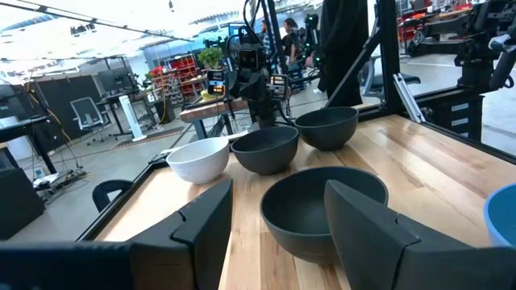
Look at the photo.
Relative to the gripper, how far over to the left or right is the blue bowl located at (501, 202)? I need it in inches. 8.8 to the right
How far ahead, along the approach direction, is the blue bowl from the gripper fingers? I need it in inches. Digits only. 4.8
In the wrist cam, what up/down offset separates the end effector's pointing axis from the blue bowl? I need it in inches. 3.2 down
